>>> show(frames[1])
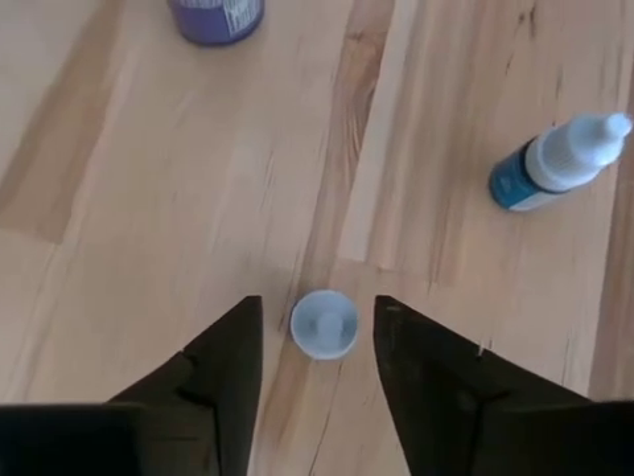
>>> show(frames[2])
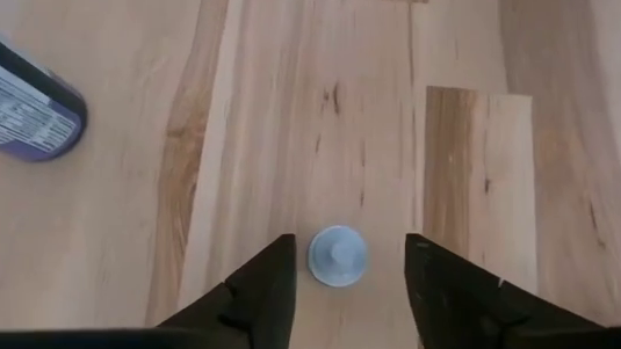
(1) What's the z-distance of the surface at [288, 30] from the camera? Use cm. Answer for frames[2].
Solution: Roughly 16.3 cm.
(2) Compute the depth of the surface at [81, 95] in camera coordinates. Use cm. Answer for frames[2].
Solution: Roughly 15.5 cm.
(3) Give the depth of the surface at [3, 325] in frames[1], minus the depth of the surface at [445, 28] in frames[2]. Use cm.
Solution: -2.9 cm.
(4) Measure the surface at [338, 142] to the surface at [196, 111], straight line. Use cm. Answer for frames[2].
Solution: Roughly 5.9 cm.
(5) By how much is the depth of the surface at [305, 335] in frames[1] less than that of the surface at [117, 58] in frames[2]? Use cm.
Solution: 5.2 cm.
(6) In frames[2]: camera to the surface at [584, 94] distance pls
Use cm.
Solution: Roughly 15.7 cm.
